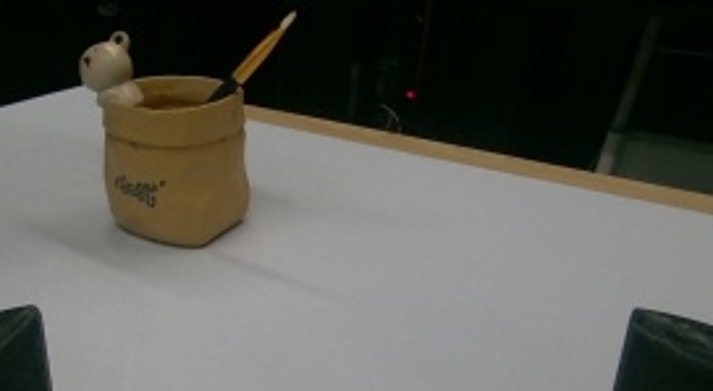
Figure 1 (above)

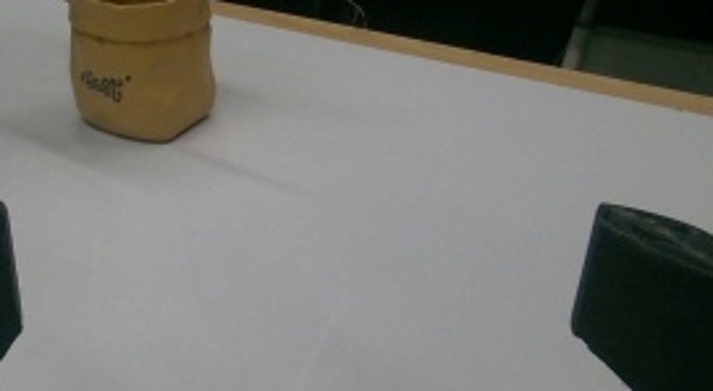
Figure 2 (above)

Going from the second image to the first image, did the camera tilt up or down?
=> up
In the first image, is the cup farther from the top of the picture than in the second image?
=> yes
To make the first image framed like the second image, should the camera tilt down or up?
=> down
